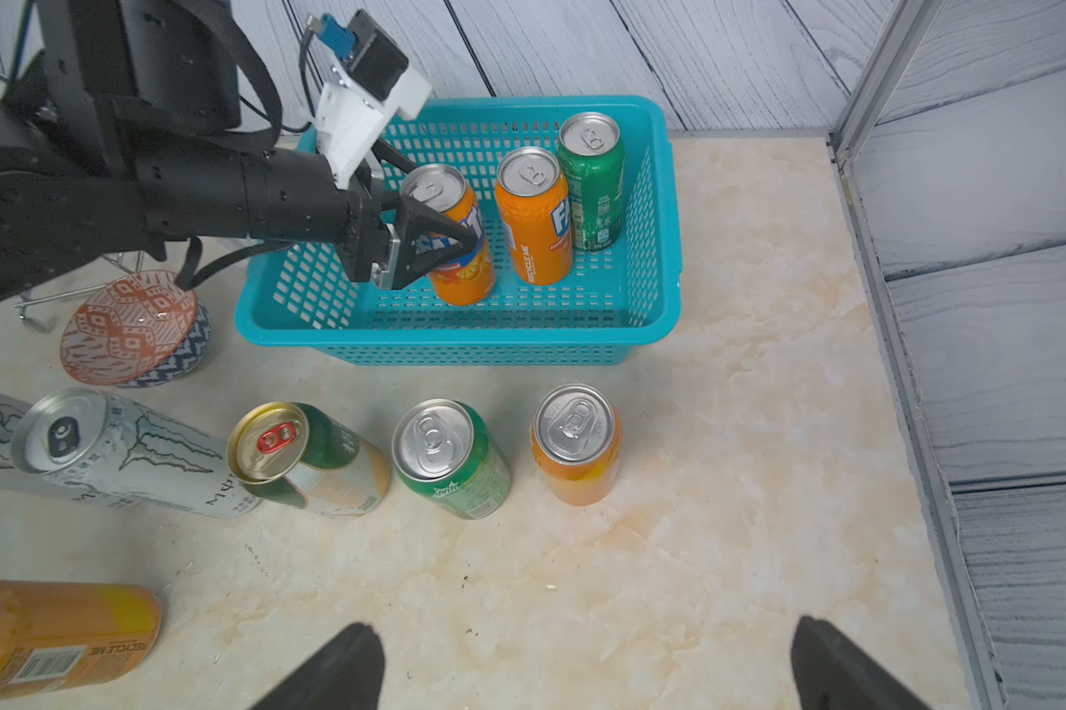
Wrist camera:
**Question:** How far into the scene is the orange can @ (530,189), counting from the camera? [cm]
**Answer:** ~35.7 cm.

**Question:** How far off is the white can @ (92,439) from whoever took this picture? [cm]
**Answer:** ~25.6 cm.

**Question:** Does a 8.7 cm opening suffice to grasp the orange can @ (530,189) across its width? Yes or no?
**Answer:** Yes.

